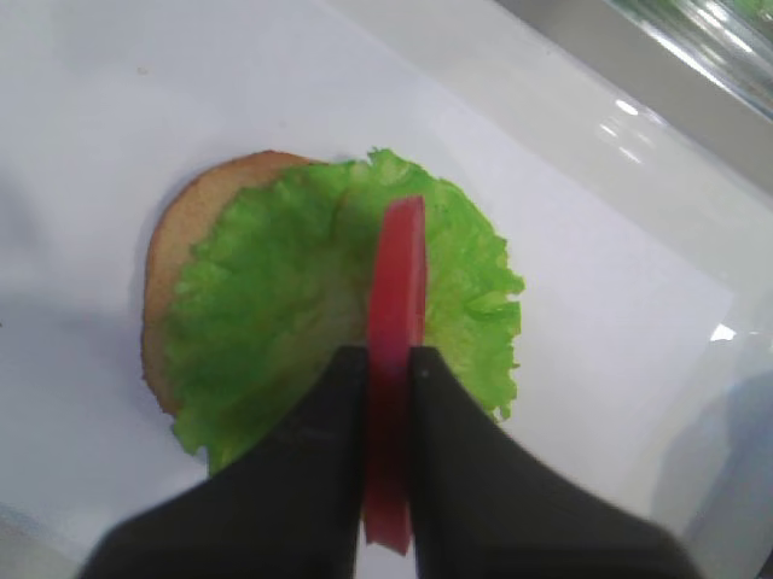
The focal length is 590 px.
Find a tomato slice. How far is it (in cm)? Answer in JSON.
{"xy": [396, 326], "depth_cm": 11.2}
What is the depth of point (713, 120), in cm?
21.0
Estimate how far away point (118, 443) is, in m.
0.20
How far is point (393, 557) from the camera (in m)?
0.21
